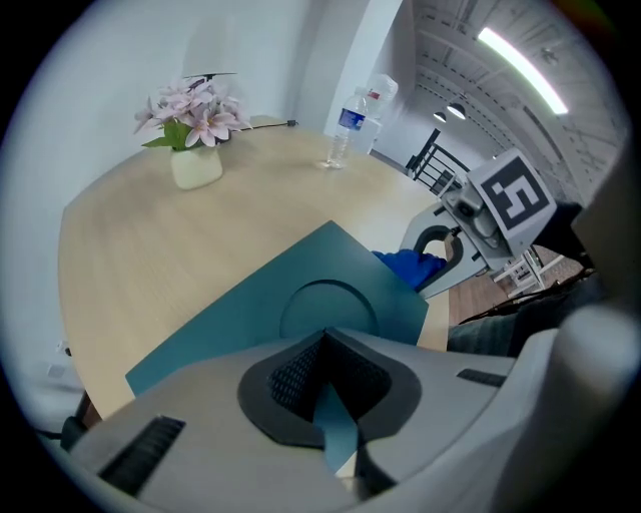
As far as I can tell, the spot at (393, 270) is 156 mm from the camera.
As far as I can tell, the spot at (250, 252) is 197 mm from the camera.
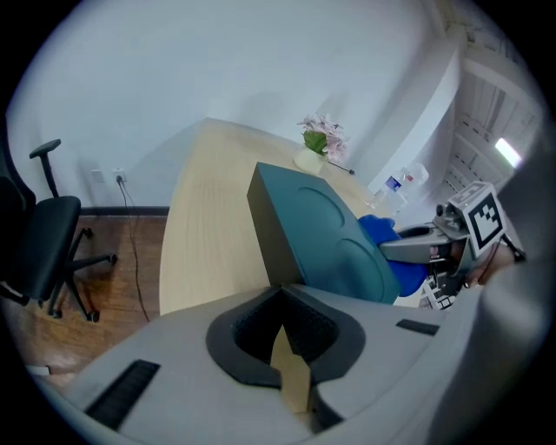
As far as I can tell, the spot at (248, 207) is 212 mm from the camera.
As far as I can tell, the spot at (304, 213) is 150 mm from the camera.
